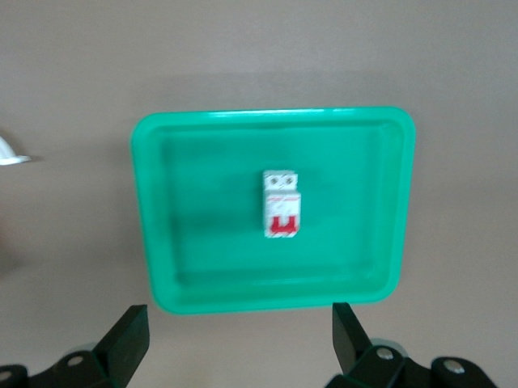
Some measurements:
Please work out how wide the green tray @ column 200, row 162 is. ~33.6 centimeters
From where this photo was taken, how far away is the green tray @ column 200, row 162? ~39.1 centimeters
